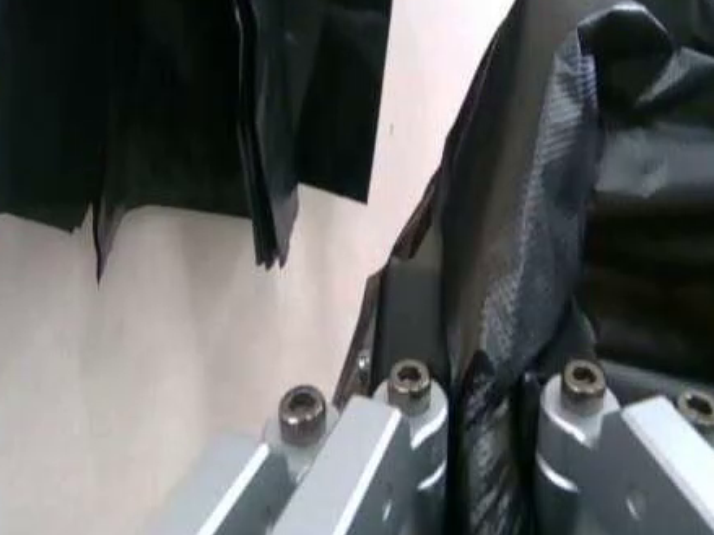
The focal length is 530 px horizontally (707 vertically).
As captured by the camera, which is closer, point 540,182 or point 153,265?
point 540,182

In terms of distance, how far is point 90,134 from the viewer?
13.42 inches

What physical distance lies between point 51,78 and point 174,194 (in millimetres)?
103

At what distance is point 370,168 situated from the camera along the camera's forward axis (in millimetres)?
437

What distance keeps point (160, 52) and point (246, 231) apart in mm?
140

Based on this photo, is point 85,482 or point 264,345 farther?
point 264,345

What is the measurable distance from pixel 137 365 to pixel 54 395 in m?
0.055

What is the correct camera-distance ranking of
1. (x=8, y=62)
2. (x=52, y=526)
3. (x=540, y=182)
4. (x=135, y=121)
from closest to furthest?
(x=540, y=182), (x=8, y=62), (x=135, y=121), (x=52, y=526)

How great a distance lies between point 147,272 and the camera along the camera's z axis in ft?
1.354

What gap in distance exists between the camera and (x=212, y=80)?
1.204ft

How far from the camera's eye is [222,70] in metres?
0.365

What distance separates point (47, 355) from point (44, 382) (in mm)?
16

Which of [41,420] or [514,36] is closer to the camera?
[514,36]

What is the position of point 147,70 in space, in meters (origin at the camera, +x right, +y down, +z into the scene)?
(-0.132, -0.094, 0.348)

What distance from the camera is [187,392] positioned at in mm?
459

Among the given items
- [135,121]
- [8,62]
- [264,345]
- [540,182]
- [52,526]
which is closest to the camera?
[540,182]

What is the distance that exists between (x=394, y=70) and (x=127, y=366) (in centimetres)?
30.1

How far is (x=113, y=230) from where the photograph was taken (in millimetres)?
372

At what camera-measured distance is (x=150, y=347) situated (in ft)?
1.408

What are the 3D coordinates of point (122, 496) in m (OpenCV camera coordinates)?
(-0.187, 0.139, 0.447)

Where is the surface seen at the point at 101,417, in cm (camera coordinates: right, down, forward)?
(-19.0, 8.5, 41.9)

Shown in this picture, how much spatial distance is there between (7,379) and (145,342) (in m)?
0.087

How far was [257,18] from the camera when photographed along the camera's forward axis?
0.310 m
